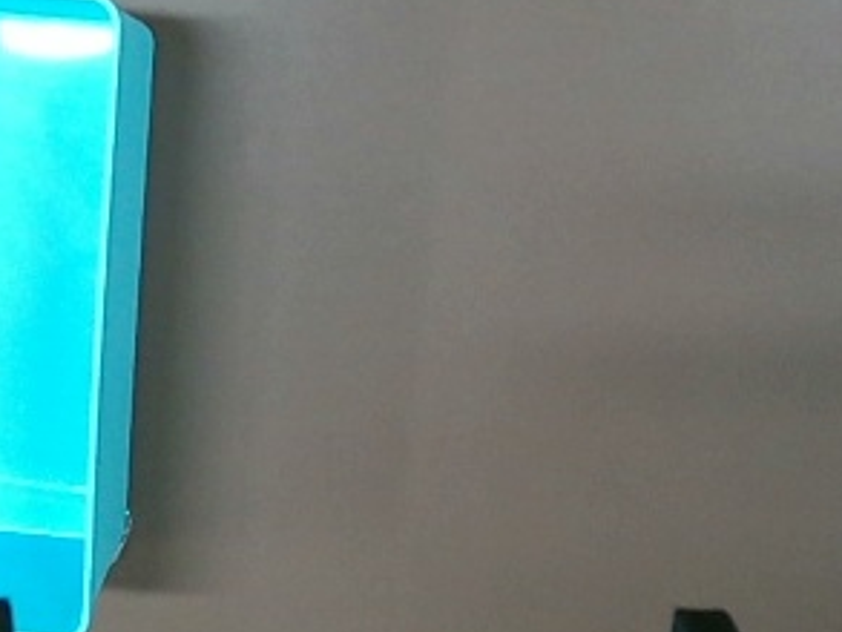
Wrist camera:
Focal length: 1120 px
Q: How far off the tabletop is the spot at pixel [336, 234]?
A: 0.0 inches
